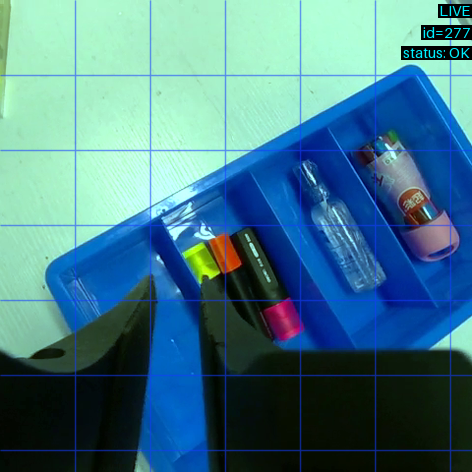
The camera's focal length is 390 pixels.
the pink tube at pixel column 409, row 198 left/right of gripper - Right.
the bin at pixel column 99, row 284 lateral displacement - Left: 76 millimetres.
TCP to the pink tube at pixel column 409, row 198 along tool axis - 172 millimetres.
